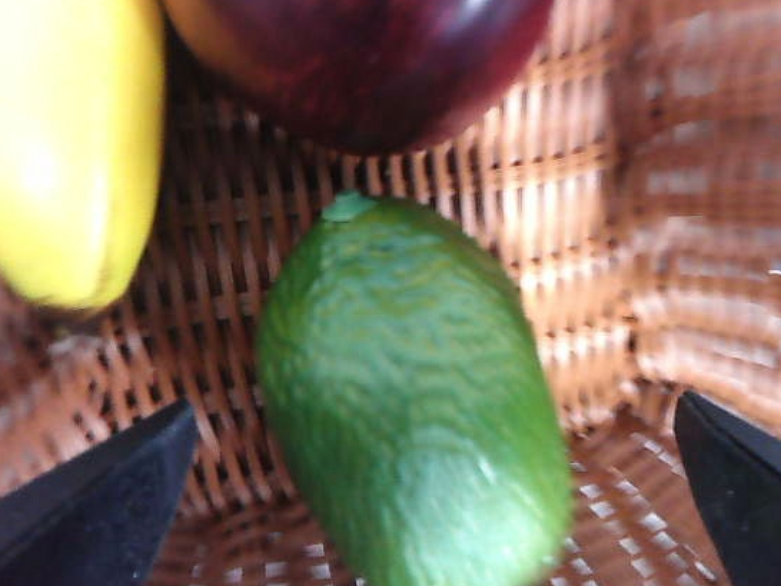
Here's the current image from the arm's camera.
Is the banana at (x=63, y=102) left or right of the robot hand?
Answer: left
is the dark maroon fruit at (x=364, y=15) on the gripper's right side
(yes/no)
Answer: No
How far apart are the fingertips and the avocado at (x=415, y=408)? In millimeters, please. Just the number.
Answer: 22
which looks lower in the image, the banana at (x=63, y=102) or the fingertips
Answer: The fingertips
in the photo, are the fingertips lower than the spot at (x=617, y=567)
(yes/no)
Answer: No
